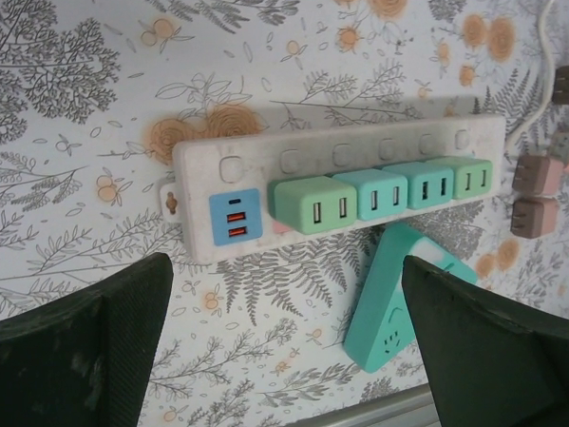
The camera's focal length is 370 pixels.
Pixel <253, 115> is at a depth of 26.4 cm.
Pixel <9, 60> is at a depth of 19.7 cm.
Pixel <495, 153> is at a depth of 34.5 cm.
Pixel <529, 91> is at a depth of 39.8 cm.
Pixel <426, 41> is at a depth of 32.1 cm.
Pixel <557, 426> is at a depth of 6.6 cm.
